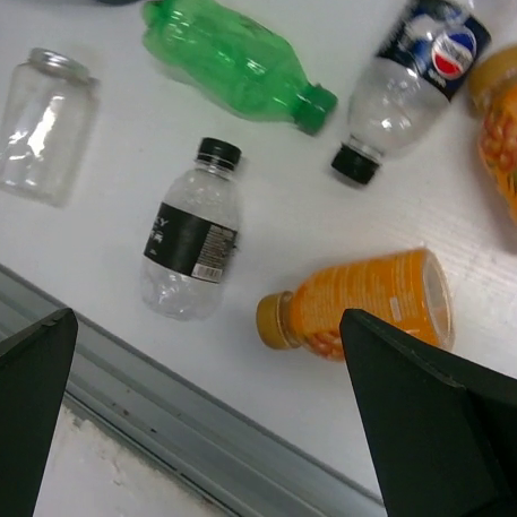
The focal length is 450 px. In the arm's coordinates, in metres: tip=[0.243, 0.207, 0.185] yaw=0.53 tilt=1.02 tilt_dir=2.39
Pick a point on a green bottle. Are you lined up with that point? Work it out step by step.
Green bottle: at (246, 65)
Where the gripper would land, going straight down: (307, 308)
Error right in the picture ~ -0.039 m
Error up in the picture ~ 0.173 m
Picture right, in the arm's axes = (cos(yaw), sin(yaw)) = (cos(0.53), sin(0.53)) = (0.863, 0.506)
Picture up, in the arm's axes = (-sin(yaw), cos(yaw)) = (-0.506, 0.863)
Move = error right * picture right + error up * picture up = -0.039 * (0.863, 0.506) + 0.173 * (-0.506, 0.863) = (-0.121, 0.130) m
New position = tip + move = (0.243, 0.207) + (-0.121, 0.130) = (0.122, 0.337) m
Distance to move = sqrt((-0.121)**2 + 0.130**2) = 0.178 m
Lined up (within 0.02 m)? 0.178 >= 0.02, so no
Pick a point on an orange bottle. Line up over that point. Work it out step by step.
Orange bottle: at (402, 287)
Where the gripper would land, going straight down: (307, 308)
Error right in the picture ~ 0.056 m
Error up in the picture ~ 0.011 m
Picture right, in the arm's axes = (cos(yaw), sin(yaw)) = (cos(0.53), sin(0.53)) = (0.863, 0.506)
Picture up, in the arm's axes = (-sin(yaw), cos(yaw)) = (-0.506, 0.863)
Move = error right * picture right + error up * picture up = 0.056 * (0.863, 0.506) + 0.011 * (-0.506, 0.863) = (0.043, 0.038) m
New position = tip + move = (0.243, 0.207) + (0.043, 0.038) = (0.286, 0.245) m
Distance to move = sqrt(0.043**2 + 0.038**2) = 0.057 m
Already lined up (within 0.02 m)? 0.057 >= 0.02, so no
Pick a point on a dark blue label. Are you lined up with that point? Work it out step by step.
Dark blue label: at (437, 41)
Where the gripper would land, going straight down: (307, 308)
Error right in the picture ~ 0.083 m
Error up in the picture ~ 0.153 m
Picture right, in the arm's axes = (cos(yaw), sin(yaw)) = (cos(0.53), sin(0.53)) = (0.863, 0.506)
Picture up, in the arm's axes = (-sin(yaw), cos(yaw)) = (-0.506, 0.863)
Move = error right * picture right + error up * picture up = 0.083 * (0.863, 0.506) + 0.153 * (-0.506, 0.863) = (-0.006, 0.174) m
New position = tip + move = (0.243, 0.207) + (-0.006, 0.174) = (0.237, 0.381) m
Distance to move = sqrt((-0.006)**2 + 0.174**2) = 0.174 m
Lined up (within 0.02 m)? 0.174 >= 0.02, so no
